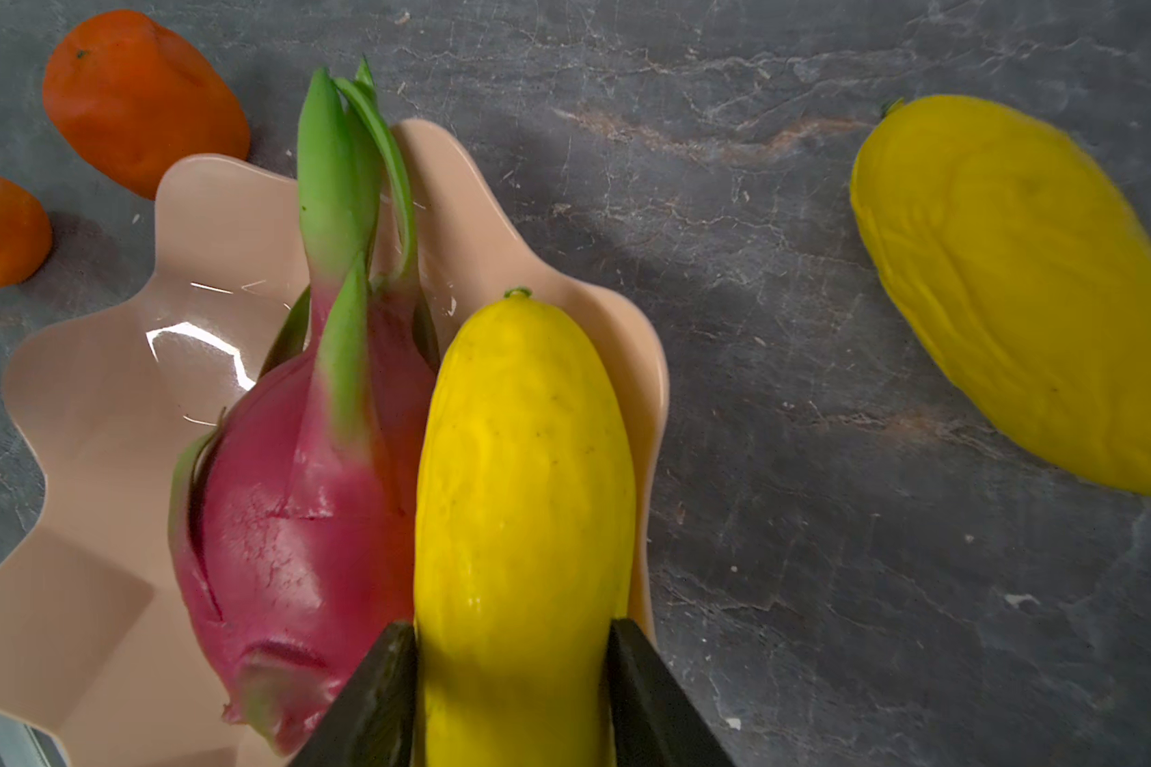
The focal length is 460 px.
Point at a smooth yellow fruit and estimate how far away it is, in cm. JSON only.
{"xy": [525, 528], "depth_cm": 8.5}
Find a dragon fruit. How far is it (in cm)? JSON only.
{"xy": [293, 488], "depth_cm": 11.3}
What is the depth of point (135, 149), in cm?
21.2
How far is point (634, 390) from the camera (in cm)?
11.9
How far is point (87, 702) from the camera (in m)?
0.17
